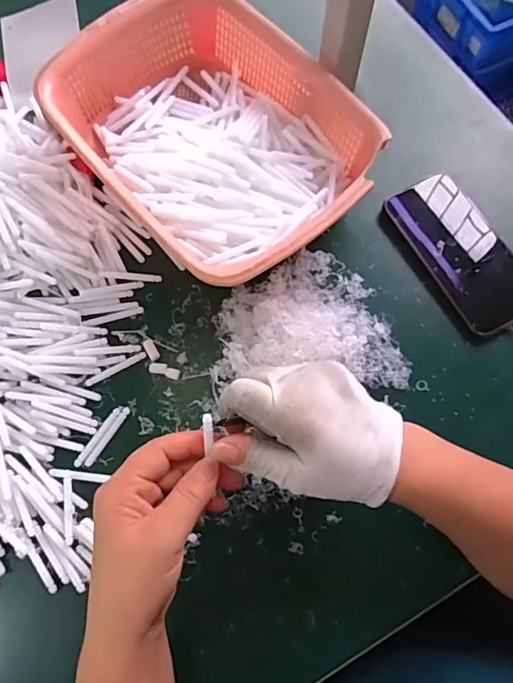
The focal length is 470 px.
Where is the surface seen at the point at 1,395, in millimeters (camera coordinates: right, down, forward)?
(-224, 48, 407)

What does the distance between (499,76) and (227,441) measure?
1.28m

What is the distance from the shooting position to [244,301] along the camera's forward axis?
0.43 m

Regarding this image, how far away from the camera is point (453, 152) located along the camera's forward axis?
1.683 ft

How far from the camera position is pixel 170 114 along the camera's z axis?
19.40 inches

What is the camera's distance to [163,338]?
16.97 inches

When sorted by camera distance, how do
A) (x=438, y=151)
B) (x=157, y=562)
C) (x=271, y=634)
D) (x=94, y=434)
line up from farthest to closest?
(x=438, y=151)
(x=94, y=434)
(x=271, y=634)
(x=157, y=562)

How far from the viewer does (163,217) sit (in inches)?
16.41

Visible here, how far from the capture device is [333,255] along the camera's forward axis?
45.0 cm

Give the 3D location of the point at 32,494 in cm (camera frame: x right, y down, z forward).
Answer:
(-18.6, 12.7, 38.2)

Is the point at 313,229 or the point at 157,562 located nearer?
the point at 157,562

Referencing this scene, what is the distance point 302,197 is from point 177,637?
0.39m

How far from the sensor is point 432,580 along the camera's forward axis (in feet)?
1.19

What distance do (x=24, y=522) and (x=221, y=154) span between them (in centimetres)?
36.7

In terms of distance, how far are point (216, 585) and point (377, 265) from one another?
0.31m

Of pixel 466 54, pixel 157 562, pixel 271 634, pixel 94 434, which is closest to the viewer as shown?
pixel 157 562

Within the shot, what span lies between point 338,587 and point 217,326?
24.0 centimetres

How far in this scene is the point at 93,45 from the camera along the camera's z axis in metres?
0.45

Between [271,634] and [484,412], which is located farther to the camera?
[484,412]

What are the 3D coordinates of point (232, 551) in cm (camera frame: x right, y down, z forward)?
(-2.0, 17.0, 37.4)

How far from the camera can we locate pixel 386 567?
1.206 ft

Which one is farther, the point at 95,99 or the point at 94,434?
the point at 95,99

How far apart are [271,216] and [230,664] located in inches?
14.39
